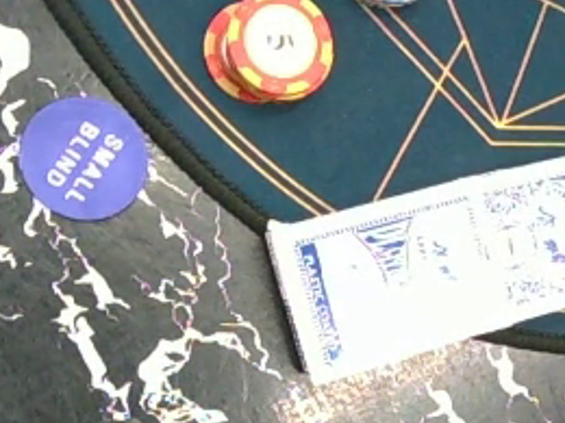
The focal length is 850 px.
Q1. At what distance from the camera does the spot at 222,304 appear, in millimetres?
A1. 362

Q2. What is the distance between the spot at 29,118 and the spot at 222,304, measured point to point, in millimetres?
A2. 104

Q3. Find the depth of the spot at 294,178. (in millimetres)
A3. 364

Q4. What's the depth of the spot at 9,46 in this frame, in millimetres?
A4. 354

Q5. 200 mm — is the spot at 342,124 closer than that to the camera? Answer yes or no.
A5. No.

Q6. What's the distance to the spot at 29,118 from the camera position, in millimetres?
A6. 354

